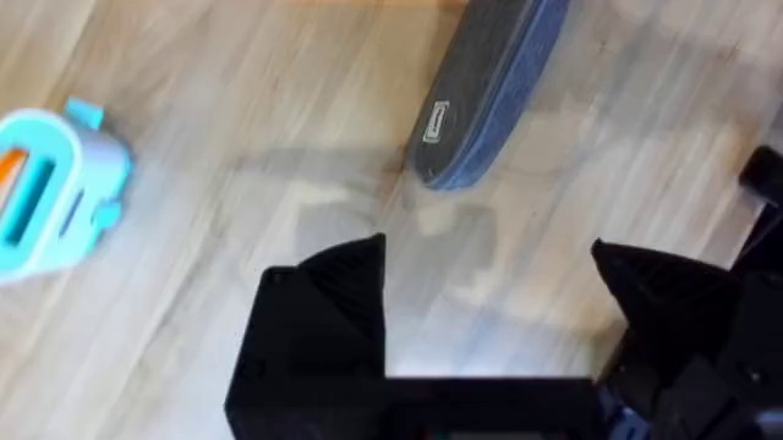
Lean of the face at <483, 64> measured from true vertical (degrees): 22
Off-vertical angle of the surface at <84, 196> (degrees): 2
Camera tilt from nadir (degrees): 6
